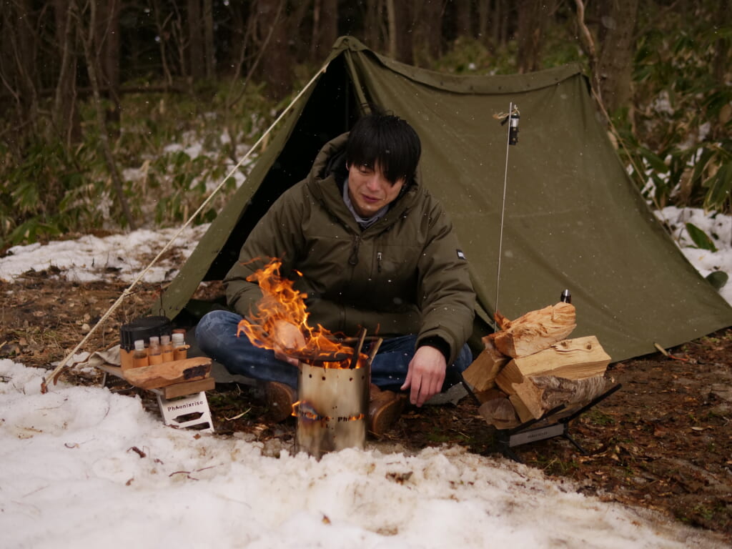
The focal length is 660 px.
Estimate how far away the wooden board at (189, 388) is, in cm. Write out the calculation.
Opposite edges: (159, 394), (215, 382)
Real size ≈ 23.0 cm
Size in pixels = √((215 - 159)² + (394 - 382)²) = 57 px
Distance = focal length × real size / size in pixels = 660 × 23.0 / 57 = 266.3 cm
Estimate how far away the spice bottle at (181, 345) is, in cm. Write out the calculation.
Opposite edges: (178, 332), (181, 360)
Real size ≈ 12.0 cm
Size in pixels = √((181 - 178)² + (360 - 332)²) = 28 px
Distance = focal length × real size / size in pixels = 660 × 12.0 / 28 = 282.9 cm
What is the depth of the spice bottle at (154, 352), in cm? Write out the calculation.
Opposite edges: (153, 336), (155, 364)
Real size ≈ 11.9 cm
Size in pixels = √((155 - 153)² + (364 - 336)²) = 28 px
Distance = focal length × real size / size in pixels = 660 × 11.9 / 28 = 280.5 cm
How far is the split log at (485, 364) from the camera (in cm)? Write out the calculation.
Opposite edges: (491, 335), (464, 382)
Real size ≈ 21.3 cm
Size in pixels = √((491 - 464)² + (382 - 335)²) = 54 px
Distance = focal length × real size / size in pixels = 660 × 21.3 / 54 = 260.3 cm
